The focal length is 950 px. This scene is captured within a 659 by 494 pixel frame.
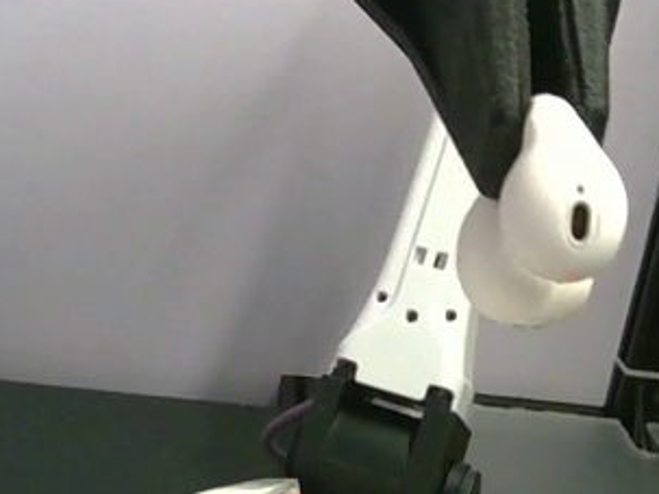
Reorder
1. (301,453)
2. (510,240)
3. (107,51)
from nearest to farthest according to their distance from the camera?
(510,240) < (301,453) < (107,51)

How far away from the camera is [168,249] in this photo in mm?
748

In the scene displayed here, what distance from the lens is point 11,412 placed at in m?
0.683

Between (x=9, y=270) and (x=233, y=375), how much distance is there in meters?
0.195

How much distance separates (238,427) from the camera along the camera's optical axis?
70.7 centimetres

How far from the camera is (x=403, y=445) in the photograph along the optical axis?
0.417 metres

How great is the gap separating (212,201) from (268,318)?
4.22 inches

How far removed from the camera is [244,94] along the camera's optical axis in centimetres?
71.7

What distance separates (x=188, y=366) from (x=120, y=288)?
0.278 feet

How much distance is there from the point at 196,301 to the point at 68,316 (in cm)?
10.2

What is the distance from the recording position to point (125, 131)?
0.720 m

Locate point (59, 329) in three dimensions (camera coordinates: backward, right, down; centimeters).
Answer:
(-76.3, -21.5, 6.6)

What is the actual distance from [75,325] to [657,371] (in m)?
0.481

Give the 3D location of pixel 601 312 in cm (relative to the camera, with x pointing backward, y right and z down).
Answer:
(-79.1, 23.0, 5.5)

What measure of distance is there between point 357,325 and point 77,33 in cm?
37.4

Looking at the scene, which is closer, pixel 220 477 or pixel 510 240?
pixel 510 240

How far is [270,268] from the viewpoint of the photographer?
758mm

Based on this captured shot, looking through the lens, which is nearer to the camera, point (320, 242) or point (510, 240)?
point (510, 240)

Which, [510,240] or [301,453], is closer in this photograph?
[510,240]

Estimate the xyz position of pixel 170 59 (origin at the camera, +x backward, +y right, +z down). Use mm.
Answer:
(-707, -117, -138)

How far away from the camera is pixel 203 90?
71.4cm

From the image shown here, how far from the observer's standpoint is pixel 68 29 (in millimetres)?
698

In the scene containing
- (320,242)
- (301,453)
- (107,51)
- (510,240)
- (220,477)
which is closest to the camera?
(510,240)
